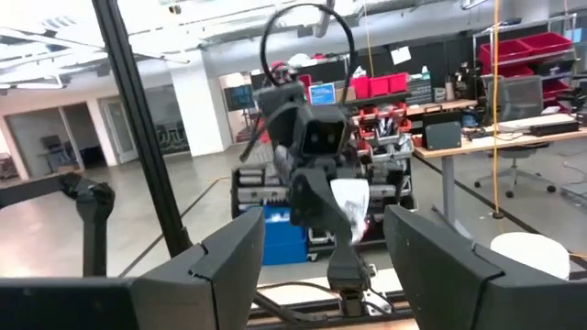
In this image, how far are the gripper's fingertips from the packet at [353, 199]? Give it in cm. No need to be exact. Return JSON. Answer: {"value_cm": 14}
